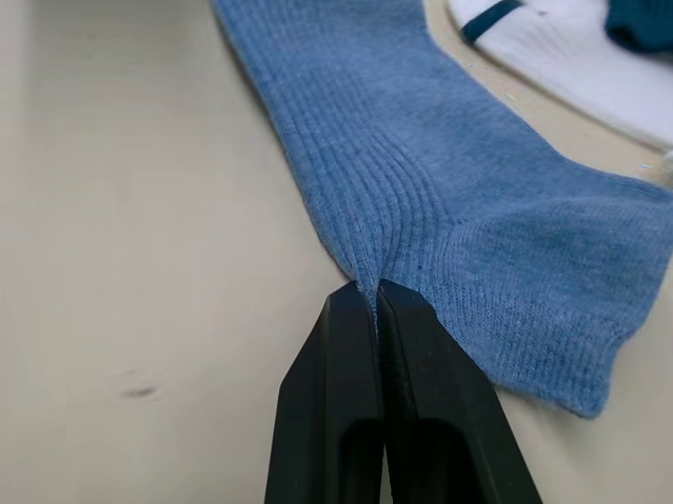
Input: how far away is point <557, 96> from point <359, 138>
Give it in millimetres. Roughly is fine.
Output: 82 millimeters
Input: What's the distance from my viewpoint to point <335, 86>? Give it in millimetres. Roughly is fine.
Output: 126 millimeters
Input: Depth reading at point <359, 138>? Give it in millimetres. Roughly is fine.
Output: 118 millimeters
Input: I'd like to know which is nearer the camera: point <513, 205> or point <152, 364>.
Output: point <152, 364>
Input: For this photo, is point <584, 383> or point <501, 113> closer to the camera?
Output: point <584, 383>
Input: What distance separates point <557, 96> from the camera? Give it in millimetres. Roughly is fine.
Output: 147 millimeters
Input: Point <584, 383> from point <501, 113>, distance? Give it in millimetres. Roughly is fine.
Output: 85 millimeters
